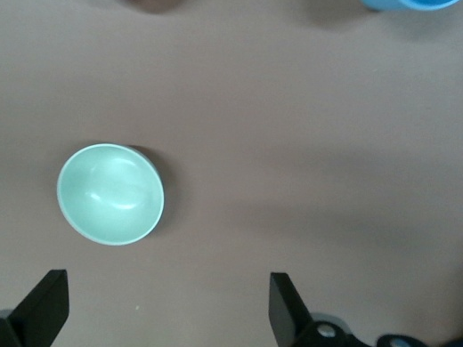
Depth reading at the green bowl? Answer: Roughly 47.5 cm
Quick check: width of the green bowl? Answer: Roughly 13.6 cm
